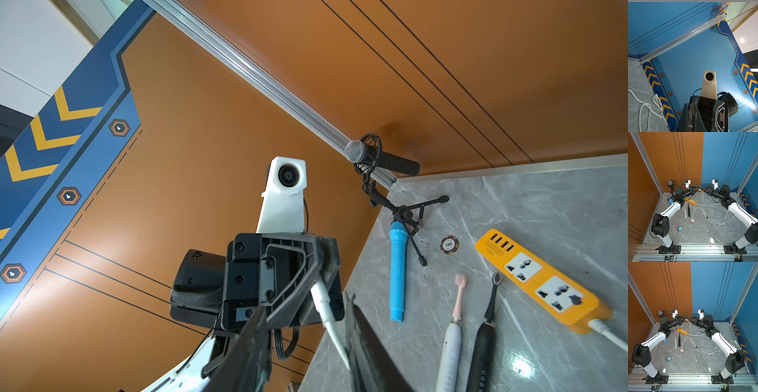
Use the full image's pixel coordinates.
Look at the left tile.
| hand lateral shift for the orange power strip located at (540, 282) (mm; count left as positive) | -332 |
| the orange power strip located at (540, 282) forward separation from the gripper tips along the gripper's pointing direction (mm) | 167 |
